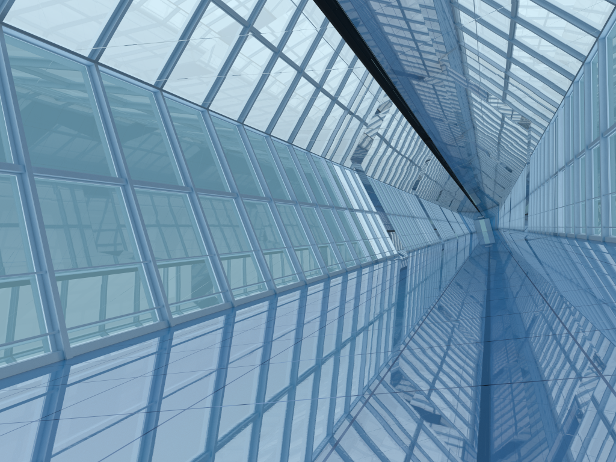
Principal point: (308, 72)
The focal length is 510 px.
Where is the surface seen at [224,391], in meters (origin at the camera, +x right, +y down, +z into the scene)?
(-0.48, 1.84, 2.93)

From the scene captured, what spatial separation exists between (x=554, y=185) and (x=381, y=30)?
16.5 metres

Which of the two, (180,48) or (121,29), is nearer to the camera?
(121,29)

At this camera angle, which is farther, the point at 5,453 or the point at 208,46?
the point at 208,46

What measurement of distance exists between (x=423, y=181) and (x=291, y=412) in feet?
101

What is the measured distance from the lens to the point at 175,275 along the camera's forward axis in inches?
1413

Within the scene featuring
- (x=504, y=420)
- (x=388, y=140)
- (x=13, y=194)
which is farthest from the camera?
(x=13, y=194)

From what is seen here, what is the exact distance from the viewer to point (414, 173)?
27215 mm

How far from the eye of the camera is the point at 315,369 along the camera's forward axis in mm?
3132

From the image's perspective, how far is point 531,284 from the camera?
5639 mm

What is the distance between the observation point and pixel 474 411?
6.48 feet

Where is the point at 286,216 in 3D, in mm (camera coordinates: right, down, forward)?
(-1349, 9132, 32171)

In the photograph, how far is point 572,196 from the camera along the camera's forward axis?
26065 mm

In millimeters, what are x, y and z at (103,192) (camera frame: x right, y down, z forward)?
(-17152, 10091, 42648)

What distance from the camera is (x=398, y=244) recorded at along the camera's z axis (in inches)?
843

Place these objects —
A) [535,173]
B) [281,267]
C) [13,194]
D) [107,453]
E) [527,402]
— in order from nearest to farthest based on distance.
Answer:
[527,402], [107,453], [535,173], [281,267], [13,194]

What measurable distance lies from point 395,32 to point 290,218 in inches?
1036

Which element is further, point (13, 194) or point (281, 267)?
point (13, 194)

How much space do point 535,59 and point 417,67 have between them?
13.1 ft

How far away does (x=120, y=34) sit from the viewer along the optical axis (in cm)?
770

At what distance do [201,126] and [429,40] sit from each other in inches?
1340

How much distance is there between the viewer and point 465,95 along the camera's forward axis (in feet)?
41.9

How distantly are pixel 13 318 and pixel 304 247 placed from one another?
28.5 meters
